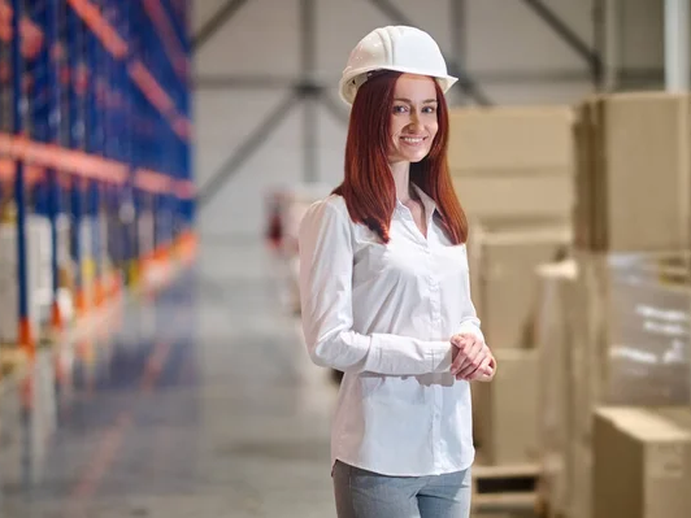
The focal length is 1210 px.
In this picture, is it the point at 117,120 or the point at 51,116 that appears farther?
the point at 117,120

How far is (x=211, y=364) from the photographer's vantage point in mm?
10082

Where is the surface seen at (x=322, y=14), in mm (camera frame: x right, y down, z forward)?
(-629, -6760, 33592)

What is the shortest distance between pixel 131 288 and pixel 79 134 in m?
4.26

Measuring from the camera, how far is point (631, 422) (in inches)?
145

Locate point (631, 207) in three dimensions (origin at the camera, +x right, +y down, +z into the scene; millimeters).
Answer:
(939, -170, 3984)

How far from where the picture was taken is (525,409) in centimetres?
512

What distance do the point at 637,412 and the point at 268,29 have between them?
30612 mm

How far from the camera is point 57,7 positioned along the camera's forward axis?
13.1 m

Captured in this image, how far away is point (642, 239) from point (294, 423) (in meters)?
3.80

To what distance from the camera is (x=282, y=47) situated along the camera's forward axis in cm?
3353

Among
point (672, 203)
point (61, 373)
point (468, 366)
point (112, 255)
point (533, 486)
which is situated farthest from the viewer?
point (112, 255)

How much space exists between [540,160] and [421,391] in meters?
3.09

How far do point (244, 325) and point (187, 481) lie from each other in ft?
23.1

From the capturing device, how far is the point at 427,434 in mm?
2338

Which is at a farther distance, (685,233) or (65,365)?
(65,365)

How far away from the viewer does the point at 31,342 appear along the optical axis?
1056cm

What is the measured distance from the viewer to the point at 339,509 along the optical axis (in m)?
2.41

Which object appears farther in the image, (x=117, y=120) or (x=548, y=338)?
(x=117, y=120)

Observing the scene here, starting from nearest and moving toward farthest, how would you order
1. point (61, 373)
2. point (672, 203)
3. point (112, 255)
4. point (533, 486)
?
1. point (672, 203)
2. point (533, 486)
3. point (61, 373)
4. point (112, 255)

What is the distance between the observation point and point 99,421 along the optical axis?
7534mm

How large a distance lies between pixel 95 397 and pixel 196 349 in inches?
103

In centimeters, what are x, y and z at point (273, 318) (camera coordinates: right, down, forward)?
(-81, 67, 1360)
